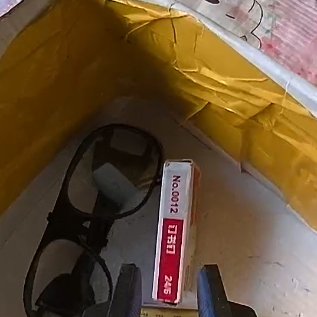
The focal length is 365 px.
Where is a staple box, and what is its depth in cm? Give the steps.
Position in the image: (175, 230)
Edges: (169, 304), (181, 159)
Apparent size = sqrt((181 - 169)**2 + (304 - 159)**2) = 145 px
Physical size ~ 7.0 cm
Depth = focal length * physical size / apparent size = 365 * 7.0 / 145 = 17.6 cm
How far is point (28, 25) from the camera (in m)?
0.142
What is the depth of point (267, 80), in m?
0.109
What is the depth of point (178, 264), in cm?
16.9
